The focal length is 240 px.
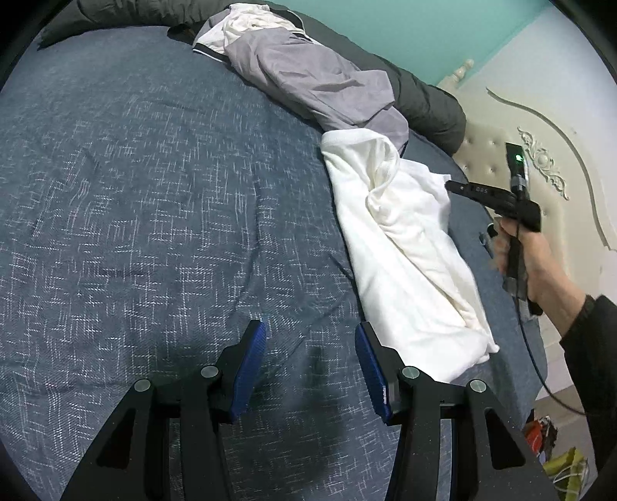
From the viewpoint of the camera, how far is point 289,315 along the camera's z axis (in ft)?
0.529

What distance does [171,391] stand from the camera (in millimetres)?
64

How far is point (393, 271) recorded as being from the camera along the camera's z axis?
0.233 m

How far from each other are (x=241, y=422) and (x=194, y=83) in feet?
1.271

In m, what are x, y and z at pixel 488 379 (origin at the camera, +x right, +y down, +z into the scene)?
(0.285, 0.192, 0.258)

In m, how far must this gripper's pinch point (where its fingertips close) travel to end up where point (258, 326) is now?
0.033

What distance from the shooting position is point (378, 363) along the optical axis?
3.33 inches

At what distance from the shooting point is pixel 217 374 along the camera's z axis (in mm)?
73

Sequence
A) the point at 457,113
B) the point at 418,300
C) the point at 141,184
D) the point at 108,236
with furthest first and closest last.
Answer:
the point at 457,113 > the point at 418,300 > the point at 141,184 > the point at 108,236

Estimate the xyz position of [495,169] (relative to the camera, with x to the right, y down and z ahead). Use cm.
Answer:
(79.7, -38.6, 72.3)

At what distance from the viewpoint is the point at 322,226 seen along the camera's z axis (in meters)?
0.223

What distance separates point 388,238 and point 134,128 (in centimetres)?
29.8

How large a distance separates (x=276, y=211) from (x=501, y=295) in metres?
0.566

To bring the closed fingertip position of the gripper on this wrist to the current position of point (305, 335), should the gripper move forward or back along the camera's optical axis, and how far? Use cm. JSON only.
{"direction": "forward", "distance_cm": 3.2}

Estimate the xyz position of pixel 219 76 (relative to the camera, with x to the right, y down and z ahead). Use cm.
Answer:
(-14.7, -29.8, 27.9)

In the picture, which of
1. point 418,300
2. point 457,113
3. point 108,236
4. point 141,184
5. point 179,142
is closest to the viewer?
point 108,236

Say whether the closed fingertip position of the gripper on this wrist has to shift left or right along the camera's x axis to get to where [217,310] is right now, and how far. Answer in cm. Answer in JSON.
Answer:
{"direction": "left", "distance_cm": 5.7}

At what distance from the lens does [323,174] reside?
0.895 feet

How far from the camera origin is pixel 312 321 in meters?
0.171

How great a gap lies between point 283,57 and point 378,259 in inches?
15.18

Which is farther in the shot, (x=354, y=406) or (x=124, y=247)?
(x=354, y=406)

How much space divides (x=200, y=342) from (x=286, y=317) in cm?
6.1

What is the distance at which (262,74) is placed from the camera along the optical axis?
29.2 cm

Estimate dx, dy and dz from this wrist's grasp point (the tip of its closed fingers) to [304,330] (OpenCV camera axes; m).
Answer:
(-0.003, 0.016, 0.033)

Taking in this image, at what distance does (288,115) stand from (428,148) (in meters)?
0.684

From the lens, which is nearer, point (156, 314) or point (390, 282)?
point (156, 314)

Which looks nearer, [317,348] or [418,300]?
[317,348]
